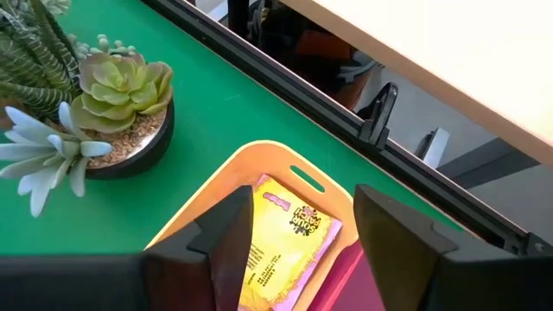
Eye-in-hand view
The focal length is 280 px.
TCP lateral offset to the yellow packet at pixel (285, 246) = 0.5 cm left
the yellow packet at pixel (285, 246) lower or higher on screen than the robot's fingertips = lower
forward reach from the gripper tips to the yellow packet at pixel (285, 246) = 8.2 cm
